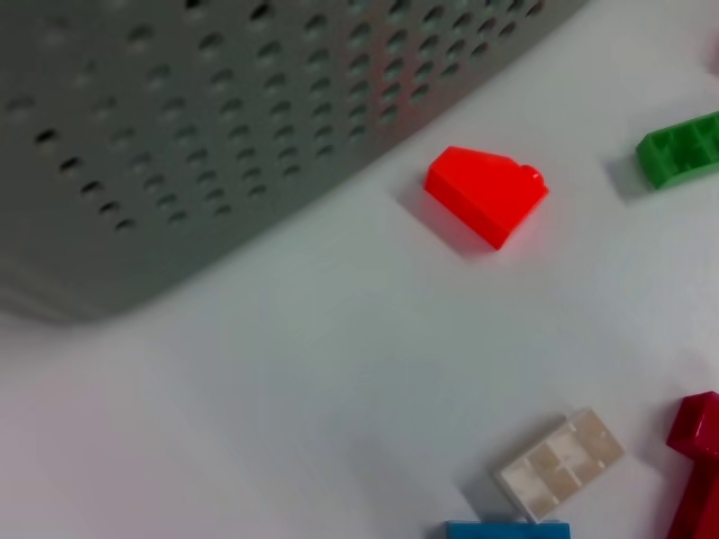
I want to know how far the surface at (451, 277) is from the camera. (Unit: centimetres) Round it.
approximately 21 centimetres
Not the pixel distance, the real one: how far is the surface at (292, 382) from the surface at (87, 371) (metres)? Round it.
approximately 0.06 metres
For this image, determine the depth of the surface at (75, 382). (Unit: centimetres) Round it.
approximately 20 centimetres
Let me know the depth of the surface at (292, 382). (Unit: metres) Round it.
approximately 0.20 metres
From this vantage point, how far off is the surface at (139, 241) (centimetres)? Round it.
approximately 16 centimetres
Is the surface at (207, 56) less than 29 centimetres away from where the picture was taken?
yes
